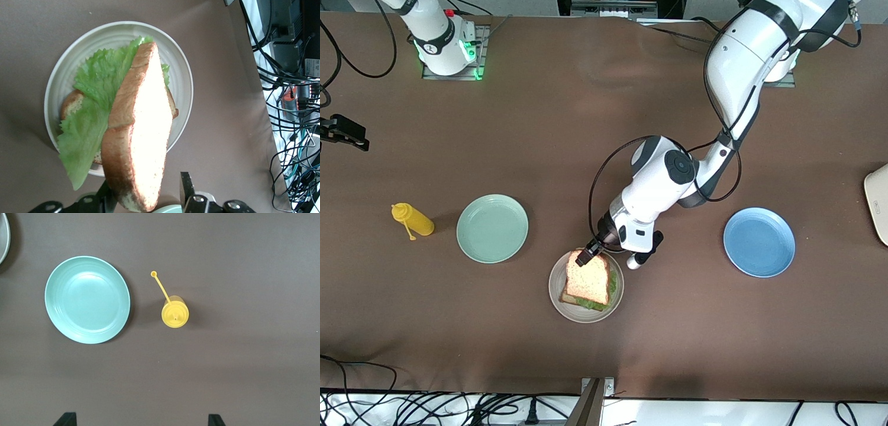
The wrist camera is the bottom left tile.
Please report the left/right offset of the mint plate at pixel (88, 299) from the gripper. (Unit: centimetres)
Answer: 15.3 centimetres left
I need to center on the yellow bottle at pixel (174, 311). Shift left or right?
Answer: right
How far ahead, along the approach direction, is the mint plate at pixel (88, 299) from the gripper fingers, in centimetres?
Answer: 38.2 centimetres
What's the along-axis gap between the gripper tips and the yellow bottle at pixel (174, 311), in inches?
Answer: 8.9 inches
